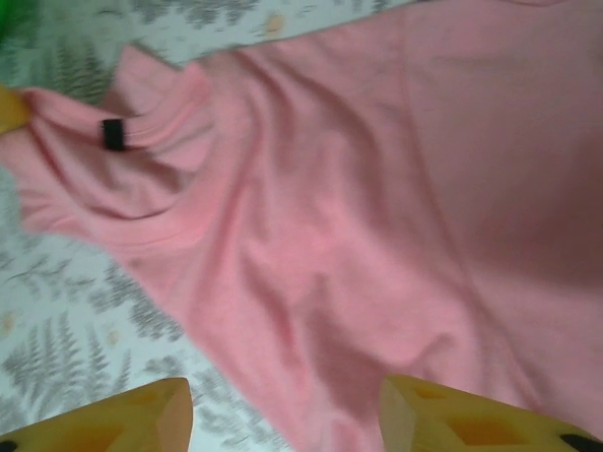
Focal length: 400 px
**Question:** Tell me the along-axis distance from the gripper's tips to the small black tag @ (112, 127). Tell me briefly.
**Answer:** 0.211 metres along the approach axis.

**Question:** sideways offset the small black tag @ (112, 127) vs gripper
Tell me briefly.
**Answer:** Best guess: 0.116 metres to the left.

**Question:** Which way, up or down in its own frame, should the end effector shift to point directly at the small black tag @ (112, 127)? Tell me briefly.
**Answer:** You'd move up.

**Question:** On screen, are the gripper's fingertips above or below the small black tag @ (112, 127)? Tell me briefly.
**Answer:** The gripper's fingertips appear below the small black tag @ (112, 127) in the photo.

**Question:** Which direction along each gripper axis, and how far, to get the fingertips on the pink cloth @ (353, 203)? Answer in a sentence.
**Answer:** Travel 0.038 metres to the right, 0.003 metres up and 0.126 metres forward.

